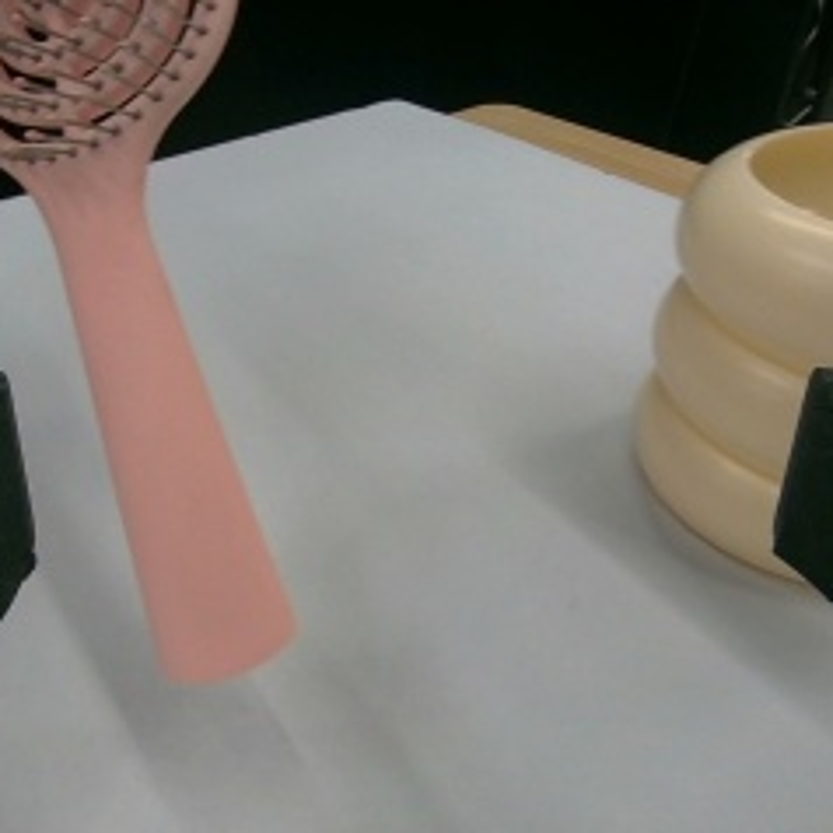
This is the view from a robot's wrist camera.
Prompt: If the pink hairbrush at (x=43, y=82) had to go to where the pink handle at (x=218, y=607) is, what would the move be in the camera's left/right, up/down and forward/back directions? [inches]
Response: right: 1.2; down: 4.0; forward: 0.4

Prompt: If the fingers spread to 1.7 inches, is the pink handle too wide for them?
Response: No.

